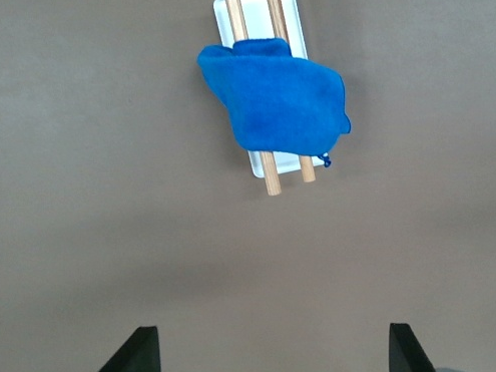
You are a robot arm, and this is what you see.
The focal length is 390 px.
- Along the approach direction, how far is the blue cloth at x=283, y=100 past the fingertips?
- About 24.4 cm
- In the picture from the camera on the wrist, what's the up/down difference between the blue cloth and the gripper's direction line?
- 12.7 cm up
